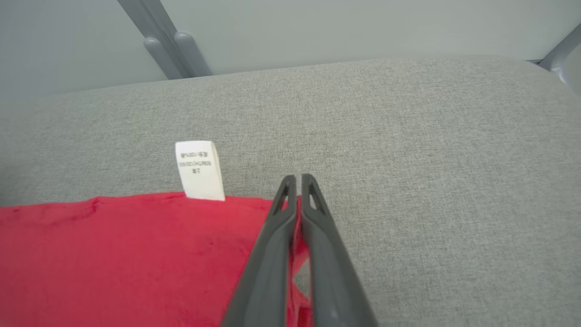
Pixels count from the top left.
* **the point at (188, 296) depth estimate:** 138 mm
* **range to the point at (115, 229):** 158 mm
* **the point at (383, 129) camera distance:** 194 mm
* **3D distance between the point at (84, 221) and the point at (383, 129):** 248 mm
